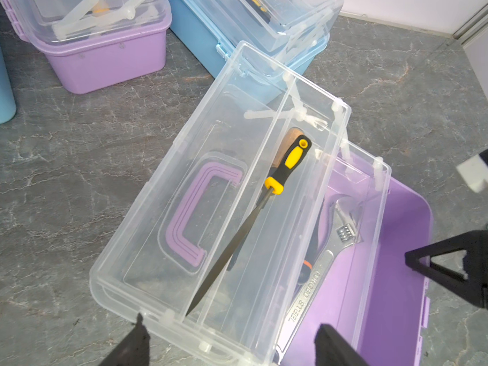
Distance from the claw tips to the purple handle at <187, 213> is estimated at 20 centimeters.
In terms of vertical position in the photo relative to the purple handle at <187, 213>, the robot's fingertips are further down.
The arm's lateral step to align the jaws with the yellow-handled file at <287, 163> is 6 centimeters right.
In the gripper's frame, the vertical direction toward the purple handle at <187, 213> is down.
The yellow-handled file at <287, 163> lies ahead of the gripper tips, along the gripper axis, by 16 centimeters.
